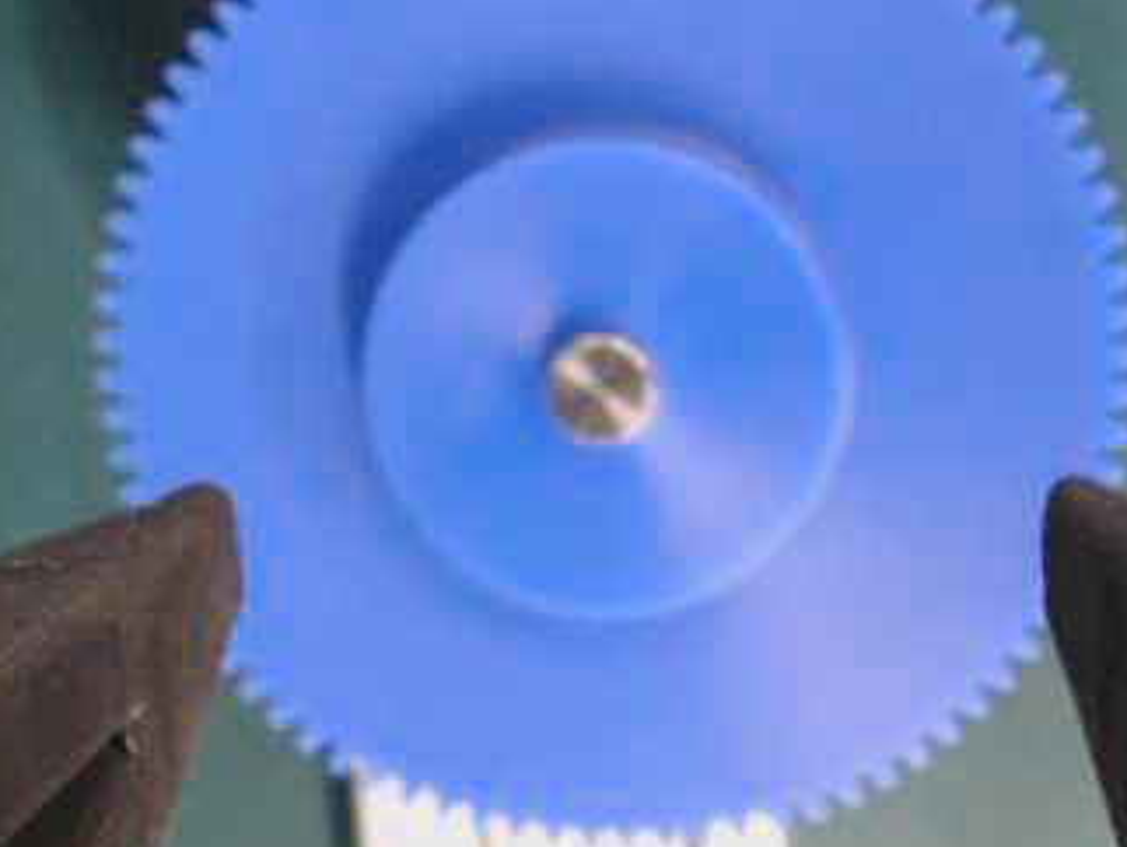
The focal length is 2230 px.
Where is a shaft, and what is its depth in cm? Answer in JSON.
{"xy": [600, 379], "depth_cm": 24.6}
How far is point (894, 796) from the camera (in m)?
0.34
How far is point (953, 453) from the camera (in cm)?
25.8
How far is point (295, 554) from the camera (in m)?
0.26
